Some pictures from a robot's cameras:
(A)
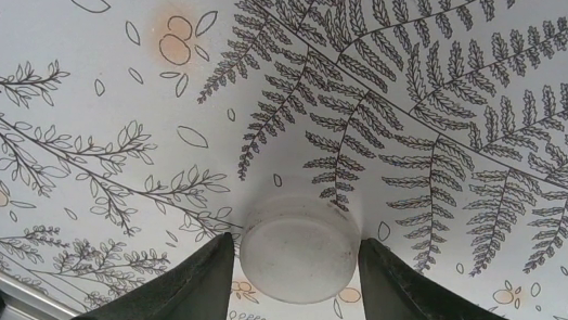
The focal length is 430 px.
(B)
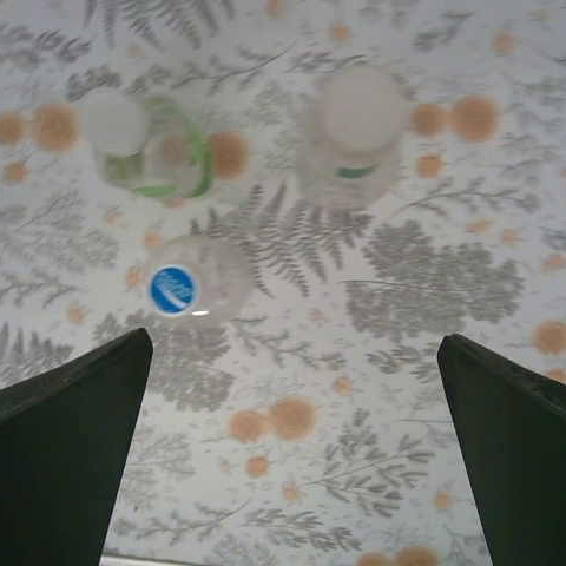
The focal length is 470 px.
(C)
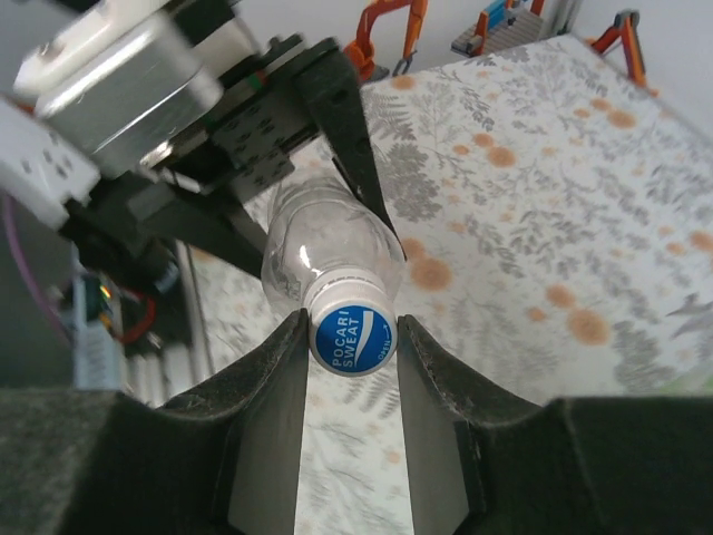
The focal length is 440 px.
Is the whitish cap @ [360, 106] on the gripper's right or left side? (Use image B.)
Right.

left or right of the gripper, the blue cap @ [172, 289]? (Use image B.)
Left.

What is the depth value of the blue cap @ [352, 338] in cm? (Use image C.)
Approximately 14.4 centimetres.

